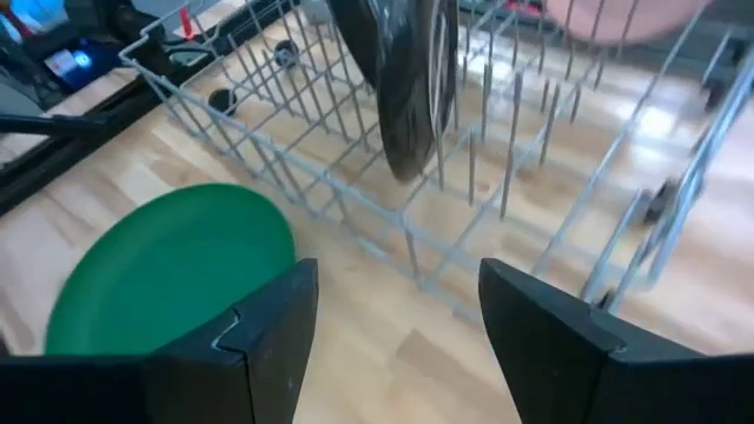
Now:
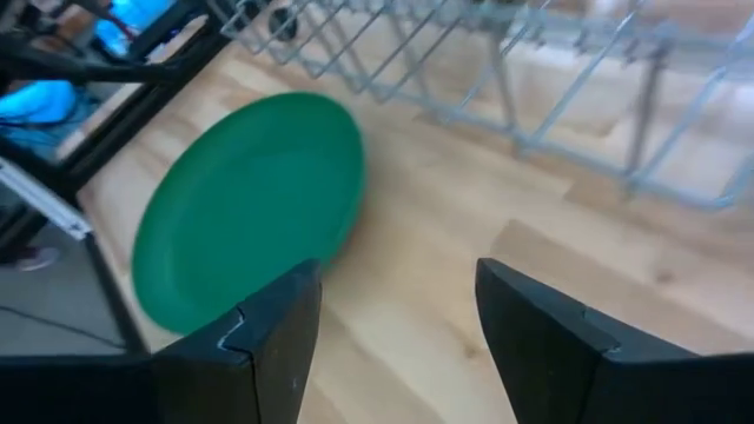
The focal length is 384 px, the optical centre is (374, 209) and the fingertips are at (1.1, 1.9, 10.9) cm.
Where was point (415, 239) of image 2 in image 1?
[334, 338]
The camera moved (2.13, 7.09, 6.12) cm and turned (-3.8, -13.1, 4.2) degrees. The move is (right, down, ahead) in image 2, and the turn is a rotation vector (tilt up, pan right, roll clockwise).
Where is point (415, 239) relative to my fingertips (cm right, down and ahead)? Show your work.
In image 1: (334, 338)
Lens distortion: small
Corrected for the turn = (334, 338) rotated by (3.8, 13.1, -4.2) degrees = (431, 310)
Disparity in y = 310 − 239 = 71 px
Pixels from centre = 310 − 209 = 101 px
Depth = (focal length × move down − pixels from centre × move ahead) / disparity = (384 × 7.09 − 101 × 6.12) / 71 = (2722.56 − 618.12) / 71 = 2104.44 / 71 = 29.6 cm
Right of the camera = (x − centre x) × depth / focal length = (415 − 374) × 29.6 / 384 = 3.2 cm
Down from the camera = (y − centre y) × depth / focal length = (239 − 209) × 29.6 / 384 = 2.3 cm
Offset = (right, down, depth) − fingertips = (3.2, 2.3, 29.6) − (1.1, 1.9, 10.9) = (2.1, 0.4, 18.7) cm
Between the fingers? no
